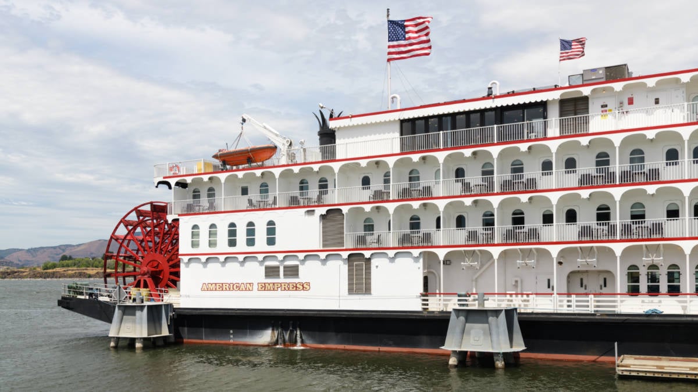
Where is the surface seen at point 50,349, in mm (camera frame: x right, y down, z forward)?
(-13385, 6881, 29547)

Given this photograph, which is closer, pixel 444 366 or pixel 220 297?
pixel 444 366

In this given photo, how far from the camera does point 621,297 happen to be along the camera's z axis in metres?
22.6

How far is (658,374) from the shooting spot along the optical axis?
63.4 feet

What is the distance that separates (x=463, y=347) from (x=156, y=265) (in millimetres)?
21049

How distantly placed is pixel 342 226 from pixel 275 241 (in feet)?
10.4

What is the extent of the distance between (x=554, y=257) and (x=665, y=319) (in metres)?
4.15

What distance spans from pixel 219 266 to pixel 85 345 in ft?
24.1

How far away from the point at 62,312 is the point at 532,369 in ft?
143

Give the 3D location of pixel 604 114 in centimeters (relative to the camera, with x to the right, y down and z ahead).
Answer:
(935, -300, 2412)

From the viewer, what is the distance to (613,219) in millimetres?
23797

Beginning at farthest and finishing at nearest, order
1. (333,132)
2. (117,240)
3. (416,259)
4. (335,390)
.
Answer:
(117,240), (333,132), (416,259), (335,390)

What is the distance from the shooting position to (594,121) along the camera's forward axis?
24469 mm

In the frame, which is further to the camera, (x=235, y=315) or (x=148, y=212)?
(x=148, y=212)

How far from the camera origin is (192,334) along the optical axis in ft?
94.4

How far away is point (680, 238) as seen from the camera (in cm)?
2159

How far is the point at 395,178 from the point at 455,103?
4018 millimetres

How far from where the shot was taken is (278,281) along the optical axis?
28.4 m

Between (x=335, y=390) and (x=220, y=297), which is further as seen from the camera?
(x=220, y=297)

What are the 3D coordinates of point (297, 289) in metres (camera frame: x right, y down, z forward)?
(-2.18, 3.97, 27.92)

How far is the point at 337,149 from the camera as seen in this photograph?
29.0m

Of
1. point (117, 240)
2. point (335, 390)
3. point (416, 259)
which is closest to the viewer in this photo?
point (335, 390)

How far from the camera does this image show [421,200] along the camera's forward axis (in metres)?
26.1
